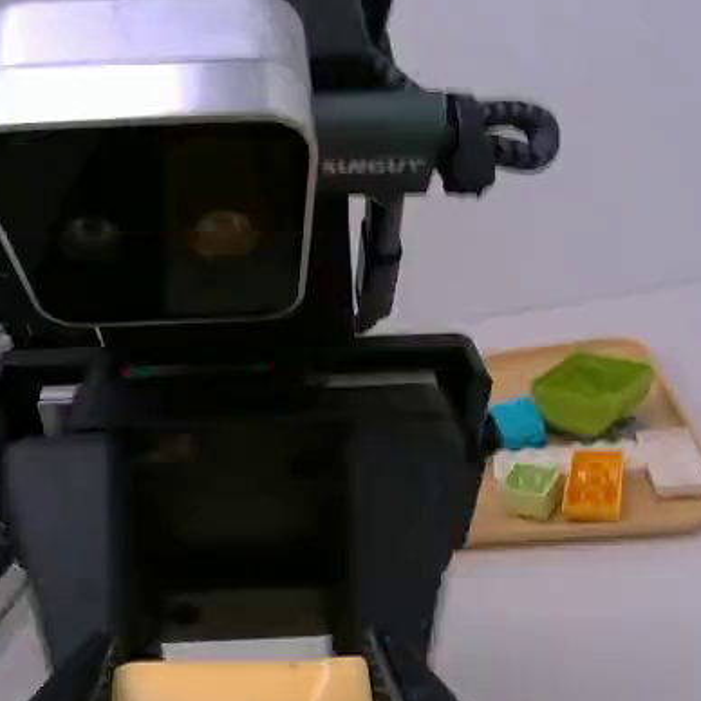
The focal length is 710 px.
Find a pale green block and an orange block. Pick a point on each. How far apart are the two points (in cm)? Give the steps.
Pale green block: pixel (532, 486), depth ≈ 45.9 cm
Orange block: pixel (593, 495), depth ≈ 44.1 cm
Gap across the image ≈ 3.2 cm
Depth gap = 45.9 - 44.1 = 1.8 cm
Total distance = √(gap across the image² + depth gap²) = √(3.2² + 1.8²) = 3.7 cm
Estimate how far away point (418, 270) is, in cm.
77.7
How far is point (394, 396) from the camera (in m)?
0.133
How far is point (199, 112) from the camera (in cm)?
8.3
